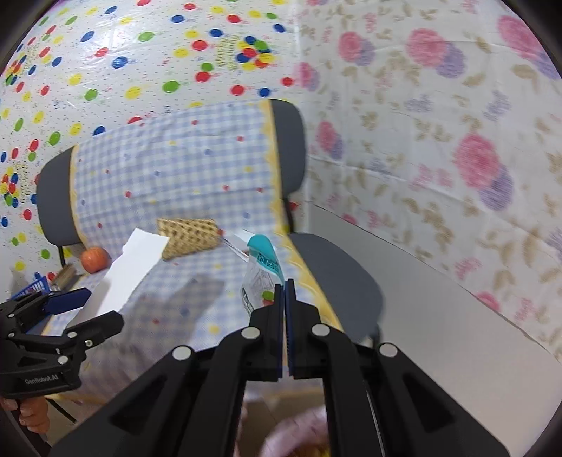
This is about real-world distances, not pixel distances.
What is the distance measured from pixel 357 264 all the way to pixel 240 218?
11.88 inches

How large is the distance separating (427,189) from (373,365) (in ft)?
1.558

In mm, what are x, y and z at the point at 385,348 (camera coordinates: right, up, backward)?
(39, -41, -66)

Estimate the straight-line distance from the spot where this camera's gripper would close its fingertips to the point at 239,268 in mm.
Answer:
293

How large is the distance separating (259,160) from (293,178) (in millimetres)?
92

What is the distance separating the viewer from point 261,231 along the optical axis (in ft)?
1.793

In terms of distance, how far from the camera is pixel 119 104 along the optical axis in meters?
0.411

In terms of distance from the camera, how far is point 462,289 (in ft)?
1.154

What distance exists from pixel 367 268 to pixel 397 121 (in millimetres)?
451

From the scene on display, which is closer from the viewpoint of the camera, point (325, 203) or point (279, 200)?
point (279, 200)

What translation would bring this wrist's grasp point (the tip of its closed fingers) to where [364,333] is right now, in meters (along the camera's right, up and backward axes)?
(0.114, -0.094, -0.131)

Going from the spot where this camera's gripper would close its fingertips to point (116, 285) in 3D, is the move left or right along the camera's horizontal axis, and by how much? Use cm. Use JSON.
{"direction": "left", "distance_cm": 16.0}

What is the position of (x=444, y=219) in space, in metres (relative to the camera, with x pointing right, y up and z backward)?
(0.361, 0.040, -0.377)

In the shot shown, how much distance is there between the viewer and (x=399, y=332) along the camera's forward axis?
56.6 centimetres

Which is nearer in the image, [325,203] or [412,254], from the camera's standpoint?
[412,254]

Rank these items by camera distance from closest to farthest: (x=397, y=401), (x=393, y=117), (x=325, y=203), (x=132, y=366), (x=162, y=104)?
(x=397, y=401) < (x=132, y=366) < (x=393, y=117) < (x=162, y=104) < (x=325, y=203)

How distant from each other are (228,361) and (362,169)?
0.615 metres

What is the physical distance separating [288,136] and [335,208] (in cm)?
32.9

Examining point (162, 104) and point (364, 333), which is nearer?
point (364, 333)

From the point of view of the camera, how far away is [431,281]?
1.431 feet

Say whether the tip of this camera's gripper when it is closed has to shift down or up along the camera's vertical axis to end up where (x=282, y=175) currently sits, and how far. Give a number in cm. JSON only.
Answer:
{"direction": "up", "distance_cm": 18.7}

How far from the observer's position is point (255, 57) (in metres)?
0.538

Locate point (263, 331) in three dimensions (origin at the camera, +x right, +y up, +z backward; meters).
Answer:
(-0.007, -0.039, -0.084)

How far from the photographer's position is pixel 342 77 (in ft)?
1.640

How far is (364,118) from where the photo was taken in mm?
498

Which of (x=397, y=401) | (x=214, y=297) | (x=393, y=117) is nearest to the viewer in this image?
(x=397, y=401)

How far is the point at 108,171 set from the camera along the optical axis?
39.0 centimetres
